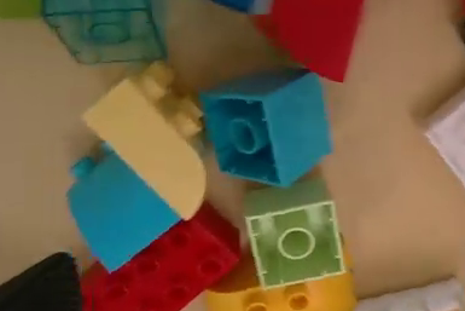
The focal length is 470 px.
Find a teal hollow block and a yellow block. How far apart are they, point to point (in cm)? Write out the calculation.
Teal hollow block: at (267, 116), depth: about 15.1 cm
Yellow block: at (146, 122), depth: about 15.0 cm
Difference in the image plane: about 3.8 cm
Depth difference = 15.1 - 15.0 = 0.1 cm
Total distance = sqrt(difference in the image plane^2 + depth difference^2) = sqrt(3.8^2 + 0.1^2) = 3.8 cm
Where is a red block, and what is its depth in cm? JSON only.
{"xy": [133, 300], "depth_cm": 17.7}
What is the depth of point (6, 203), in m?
0.189
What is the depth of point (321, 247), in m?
0.177
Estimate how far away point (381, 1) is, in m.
0.173
